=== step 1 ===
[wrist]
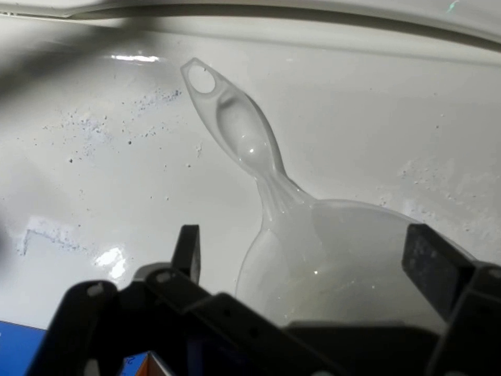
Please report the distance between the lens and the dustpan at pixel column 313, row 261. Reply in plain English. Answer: In camera coordinates, the dustpan at pixel column 313, row 261 has a depth of 28.6 cm.
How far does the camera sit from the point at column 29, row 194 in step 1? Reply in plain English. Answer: Seen from the camera, the point at column 29, row 194 in step 1 lies at a depth of 32.1 cm.
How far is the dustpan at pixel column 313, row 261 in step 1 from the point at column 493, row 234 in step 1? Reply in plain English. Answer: The 3D distance between the dustpan at pixel column 313, row 261 in step 1 and the point at column 493, row 234 in step 1 comes to 12.4 cm.
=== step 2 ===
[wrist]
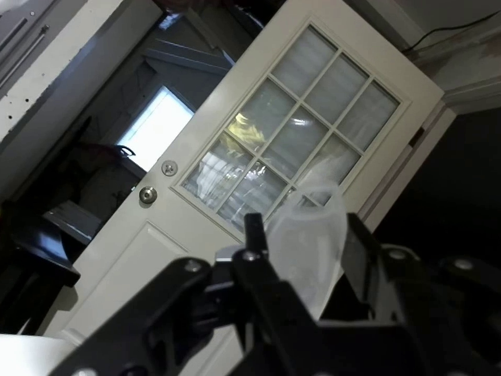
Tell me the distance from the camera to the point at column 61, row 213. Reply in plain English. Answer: The point at column 61, row 213 appears at a camera distance of 191.1 cm.
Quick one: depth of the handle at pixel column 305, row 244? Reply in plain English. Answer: The distance from the camera to the handle at pixel column 305, row 244 comes out to 18.0 cm.
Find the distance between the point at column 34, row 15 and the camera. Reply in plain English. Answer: The point at column 34, row 15 is at a depth of 204.1 cm.
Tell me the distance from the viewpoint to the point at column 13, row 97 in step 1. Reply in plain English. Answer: The point at column 13, row 97 in step 1 appears at a camera distance of 30.3 cm.
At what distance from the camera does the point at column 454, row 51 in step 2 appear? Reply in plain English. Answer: The distance from the camera to the point at column 454, row 51 in step 2 is 195.3 cm.
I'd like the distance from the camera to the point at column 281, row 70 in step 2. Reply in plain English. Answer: Relative to the camera, the point at column 281, row 70 in step 2 sits at a depth of 162.8 cm.
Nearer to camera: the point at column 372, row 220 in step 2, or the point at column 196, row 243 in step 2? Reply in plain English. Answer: In the depth comparison of the point at column 372, row 220 in step 2 and the point at column 196, row 243 in step 2, the closer one is the point at column 196, row 243 in step 2.
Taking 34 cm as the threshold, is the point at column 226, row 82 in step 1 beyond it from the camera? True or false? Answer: False.
